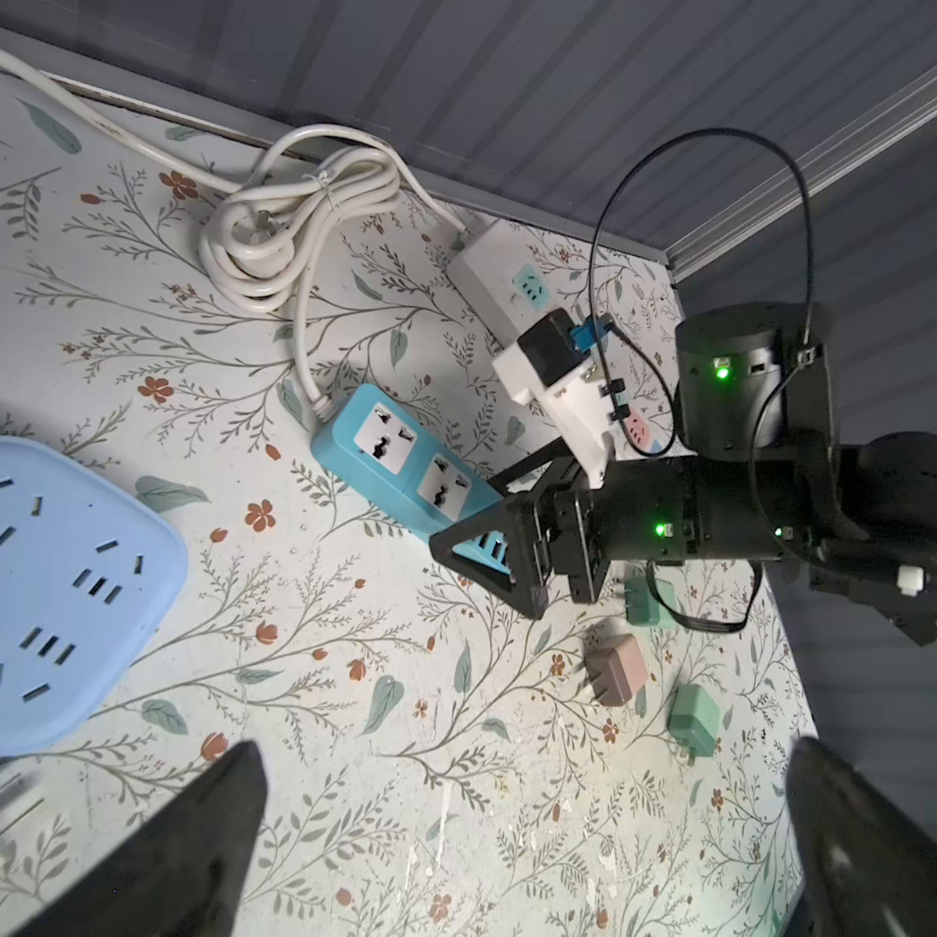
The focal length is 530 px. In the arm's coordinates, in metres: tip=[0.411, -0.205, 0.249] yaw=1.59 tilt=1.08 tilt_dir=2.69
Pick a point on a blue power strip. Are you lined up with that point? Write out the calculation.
Blue power strip: at (375, 447)
Spot straight below the gripper: (207, 752)
Gap right in the picture: about 0.051 m
Gap up in the picture: about 0.157 m
Picture right, in the arm's axes = (cos(yaw), sin(yaw)) = (cos(1.59), sin(1.59)) = (-0.019, 1.000)
Picture up, in the arm's axes = (-sin(yaw), cos(yaw)) = (-1.000, -0.019)
Move = gap right * picture right + gap up * picture up = 0.051 * (-0.019, 1.000) + 0.157 * (-1.000, -0.019) = (-0.158, 0.048) m
New position = tip + move = (0.411, -0.205) + (-0.158, 0.048) = (0.253, -0.157) m
Length of the move = sqrt((-0.158)^2 + 0.048^2) = 0.165 m
Lined up (within 0.02 m)? 0.165 >= 0.02, so no
